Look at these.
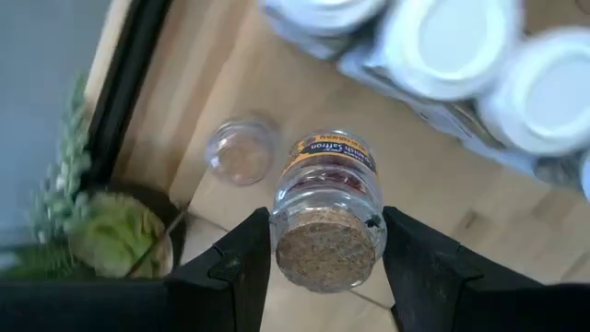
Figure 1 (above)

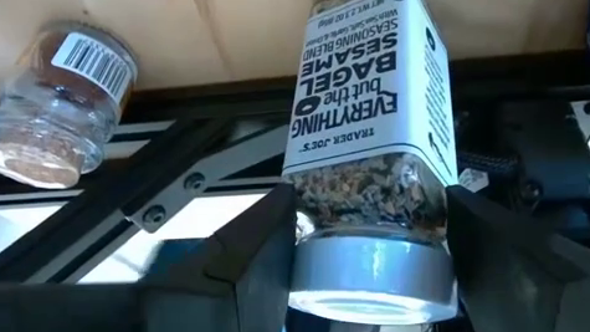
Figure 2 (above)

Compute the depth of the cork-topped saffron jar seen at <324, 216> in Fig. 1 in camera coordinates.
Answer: roughly 8.3 cm
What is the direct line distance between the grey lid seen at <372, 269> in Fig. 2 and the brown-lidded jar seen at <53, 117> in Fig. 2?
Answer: roughly 12.6 cm
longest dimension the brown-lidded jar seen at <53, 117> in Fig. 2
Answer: roughly 6.5 cm
